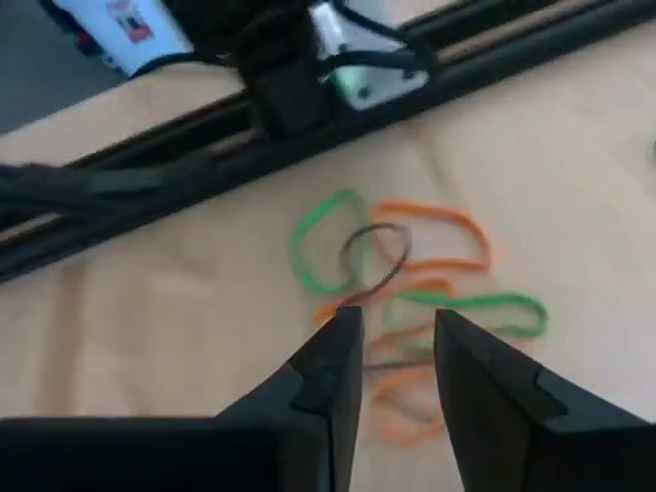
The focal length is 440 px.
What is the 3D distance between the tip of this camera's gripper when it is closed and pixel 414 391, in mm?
105

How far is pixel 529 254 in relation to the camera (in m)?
0.22

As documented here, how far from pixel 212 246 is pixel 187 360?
0.239ft

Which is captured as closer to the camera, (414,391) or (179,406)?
(414,391)

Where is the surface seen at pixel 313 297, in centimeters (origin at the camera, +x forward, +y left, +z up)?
(24.3, 0.7, -2.8)

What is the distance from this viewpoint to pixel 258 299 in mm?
253

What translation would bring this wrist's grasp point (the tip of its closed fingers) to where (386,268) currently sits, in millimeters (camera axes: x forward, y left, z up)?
(129, -13, 7)

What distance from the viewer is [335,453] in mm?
61

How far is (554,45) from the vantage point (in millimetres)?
275

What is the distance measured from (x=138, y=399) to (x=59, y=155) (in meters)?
0.25

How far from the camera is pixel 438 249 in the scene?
0.23 meters

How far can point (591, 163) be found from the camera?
23.3cm

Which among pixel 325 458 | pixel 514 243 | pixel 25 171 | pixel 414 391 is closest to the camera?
pixel 325 458

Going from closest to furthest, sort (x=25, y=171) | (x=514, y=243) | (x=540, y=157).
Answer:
(x=514, y=243) → (x=540, y=157) → (x=25, y=171)

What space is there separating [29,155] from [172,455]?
0.45m

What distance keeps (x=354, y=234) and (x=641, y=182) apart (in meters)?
0.15

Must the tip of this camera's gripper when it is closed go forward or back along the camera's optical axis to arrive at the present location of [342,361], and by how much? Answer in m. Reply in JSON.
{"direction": "back", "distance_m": 0.033}

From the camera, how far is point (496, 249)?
224 mm

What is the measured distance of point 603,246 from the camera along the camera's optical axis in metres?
0.21

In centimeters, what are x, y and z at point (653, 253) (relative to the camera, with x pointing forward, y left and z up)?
(19.7, -15.3, -0.4)

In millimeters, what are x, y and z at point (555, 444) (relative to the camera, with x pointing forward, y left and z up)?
(52, -28, -24)

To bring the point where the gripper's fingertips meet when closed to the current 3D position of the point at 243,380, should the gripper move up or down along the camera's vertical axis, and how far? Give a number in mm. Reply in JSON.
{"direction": "down", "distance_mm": 50}

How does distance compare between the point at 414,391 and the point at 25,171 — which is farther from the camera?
the point at 25,171

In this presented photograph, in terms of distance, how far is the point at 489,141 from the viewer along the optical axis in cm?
26.2

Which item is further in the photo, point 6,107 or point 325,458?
point 6,107

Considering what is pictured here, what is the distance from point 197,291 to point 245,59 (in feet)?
0.44

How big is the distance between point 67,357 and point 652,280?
1.042ft
